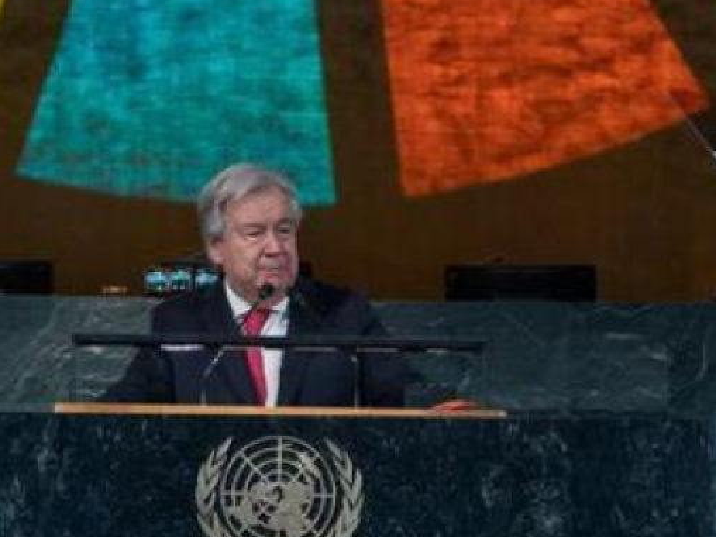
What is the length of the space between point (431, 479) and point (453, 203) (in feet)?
11.3

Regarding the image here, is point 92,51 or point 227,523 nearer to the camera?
point 227,523

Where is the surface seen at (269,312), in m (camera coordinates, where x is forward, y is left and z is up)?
(3.67, 0.14, -0.07)

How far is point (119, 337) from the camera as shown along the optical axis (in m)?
2.76

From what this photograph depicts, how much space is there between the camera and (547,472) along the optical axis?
2.54 m

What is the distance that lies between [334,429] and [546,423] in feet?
0.79

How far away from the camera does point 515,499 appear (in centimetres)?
253

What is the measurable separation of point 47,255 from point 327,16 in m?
0.97

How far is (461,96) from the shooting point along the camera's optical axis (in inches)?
235

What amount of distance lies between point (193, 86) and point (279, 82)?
0.74ft

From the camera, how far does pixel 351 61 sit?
598 cm

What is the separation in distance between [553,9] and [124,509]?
3.72 meters

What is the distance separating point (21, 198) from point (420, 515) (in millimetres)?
3530

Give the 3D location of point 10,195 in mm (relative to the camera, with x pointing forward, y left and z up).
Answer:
(5885, 905, 191)

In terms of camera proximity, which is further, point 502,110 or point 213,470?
point 502,110

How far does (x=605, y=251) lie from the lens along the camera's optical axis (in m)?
5.93

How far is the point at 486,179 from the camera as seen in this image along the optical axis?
234 inches

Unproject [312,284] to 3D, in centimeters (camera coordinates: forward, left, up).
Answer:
(377, 8, -3)

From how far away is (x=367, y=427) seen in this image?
2551 mm

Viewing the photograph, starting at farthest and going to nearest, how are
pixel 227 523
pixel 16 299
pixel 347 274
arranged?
1. pixel 347 274
2. pixel 16 299
3. pixel 227 523

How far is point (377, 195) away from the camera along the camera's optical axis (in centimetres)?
594

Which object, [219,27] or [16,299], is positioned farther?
[219,27]

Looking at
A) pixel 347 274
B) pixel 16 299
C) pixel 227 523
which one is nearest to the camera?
pixel 227 523
